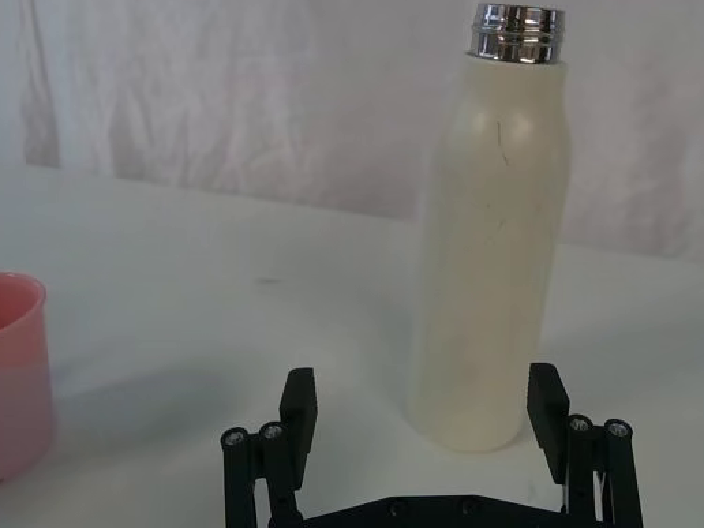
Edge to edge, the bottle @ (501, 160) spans 0.065 meters.
